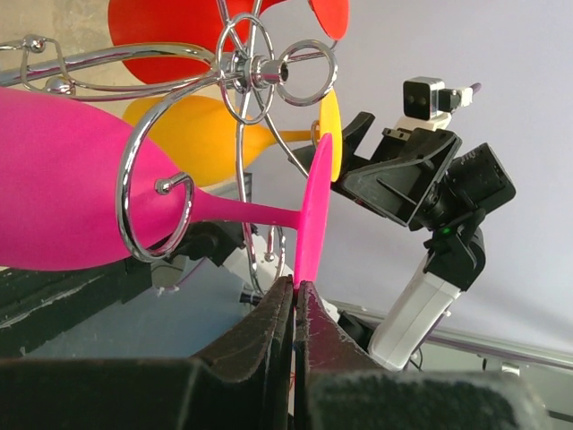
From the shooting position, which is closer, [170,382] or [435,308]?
[170,382]

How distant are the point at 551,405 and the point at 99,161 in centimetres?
93.7

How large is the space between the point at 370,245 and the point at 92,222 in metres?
0.746

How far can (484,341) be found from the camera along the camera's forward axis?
0.767m

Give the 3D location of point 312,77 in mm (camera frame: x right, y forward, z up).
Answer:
(54, 789, 282)

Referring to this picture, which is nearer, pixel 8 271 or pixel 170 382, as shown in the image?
pixel 170 382

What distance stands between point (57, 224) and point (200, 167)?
0.599 ft

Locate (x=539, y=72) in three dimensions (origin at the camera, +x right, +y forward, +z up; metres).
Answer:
(0.438, 0.628, 0.247)

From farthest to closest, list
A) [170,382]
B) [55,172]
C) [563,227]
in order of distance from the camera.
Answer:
[563,227] → [55,172] → [170,382]

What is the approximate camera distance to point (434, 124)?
403mm

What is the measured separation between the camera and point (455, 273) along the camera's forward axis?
45.6 centimetres

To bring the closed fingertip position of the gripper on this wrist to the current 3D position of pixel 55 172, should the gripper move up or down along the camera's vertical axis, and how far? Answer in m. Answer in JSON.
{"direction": "up", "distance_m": 0.040}

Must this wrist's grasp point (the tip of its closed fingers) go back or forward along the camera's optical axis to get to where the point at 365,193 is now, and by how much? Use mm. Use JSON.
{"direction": "forward", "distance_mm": 197}

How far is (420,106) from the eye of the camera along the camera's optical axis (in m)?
0.413

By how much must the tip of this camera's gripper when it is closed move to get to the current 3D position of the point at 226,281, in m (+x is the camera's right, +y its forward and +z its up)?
(-0.137, 0.739, -0.126)

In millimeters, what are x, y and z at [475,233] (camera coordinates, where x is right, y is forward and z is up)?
(237, 461, -23)

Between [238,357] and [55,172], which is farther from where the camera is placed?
[55,172]

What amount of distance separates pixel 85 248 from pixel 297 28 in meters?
0.743

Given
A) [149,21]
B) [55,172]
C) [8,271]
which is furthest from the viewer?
[8,271]

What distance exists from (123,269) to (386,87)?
1.858 feet

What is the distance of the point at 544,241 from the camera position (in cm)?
69.0

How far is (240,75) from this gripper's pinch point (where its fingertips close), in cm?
11.4

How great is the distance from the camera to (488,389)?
0.030 meters

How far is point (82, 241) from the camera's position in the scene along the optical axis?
0.463ft

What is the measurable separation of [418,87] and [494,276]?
1.670 feet

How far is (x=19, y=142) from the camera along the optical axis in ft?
0.430

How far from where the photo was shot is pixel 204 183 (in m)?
0.330
